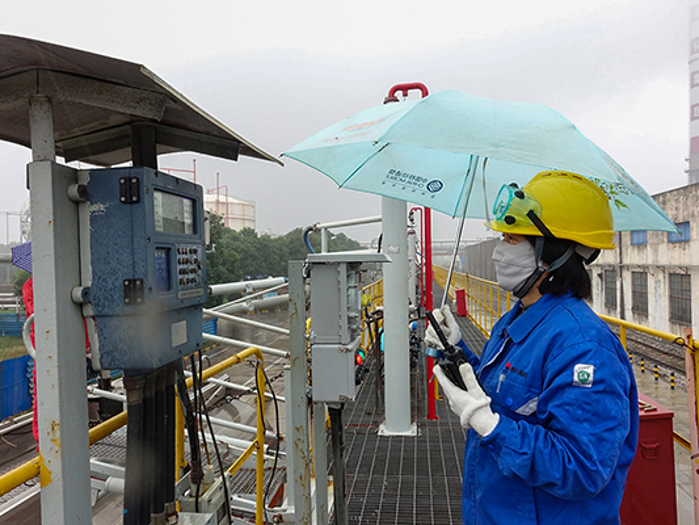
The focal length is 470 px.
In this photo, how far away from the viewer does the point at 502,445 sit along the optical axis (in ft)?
4.29

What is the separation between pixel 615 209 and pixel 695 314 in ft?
69.7

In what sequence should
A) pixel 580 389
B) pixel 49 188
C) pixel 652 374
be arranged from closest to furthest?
pixel 580 389
pixel 49 188
pixel 652 374

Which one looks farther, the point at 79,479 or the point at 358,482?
the point at 358,482

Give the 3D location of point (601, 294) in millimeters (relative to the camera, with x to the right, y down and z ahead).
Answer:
(14844, 1894, 27544)

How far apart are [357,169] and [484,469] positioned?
4.79 feet

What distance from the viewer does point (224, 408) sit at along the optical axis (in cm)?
901

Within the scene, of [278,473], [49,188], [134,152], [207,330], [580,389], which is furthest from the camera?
[207,330]

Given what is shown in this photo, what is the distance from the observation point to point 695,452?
248 centimetres

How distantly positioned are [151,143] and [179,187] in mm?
291

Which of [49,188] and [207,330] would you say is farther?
[207,330]

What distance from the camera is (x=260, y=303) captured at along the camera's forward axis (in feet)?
10.6

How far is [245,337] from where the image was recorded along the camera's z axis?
24.4 m

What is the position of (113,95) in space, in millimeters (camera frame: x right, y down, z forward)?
(-902, -639, 1771)

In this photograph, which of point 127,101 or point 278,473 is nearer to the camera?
point 127,101

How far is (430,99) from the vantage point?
1.75 m

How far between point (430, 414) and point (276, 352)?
2.11m

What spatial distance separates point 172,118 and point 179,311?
3.00ft

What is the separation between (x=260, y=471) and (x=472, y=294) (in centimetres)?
1034

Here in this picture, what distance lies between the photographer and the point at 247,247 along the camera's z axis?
1040 inches

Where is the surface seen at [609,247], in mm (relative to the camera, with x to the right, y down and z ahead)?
(842, -49, 1515)

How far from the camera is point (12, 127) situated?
2163 mm

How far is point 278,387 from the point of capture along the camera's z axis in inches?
458
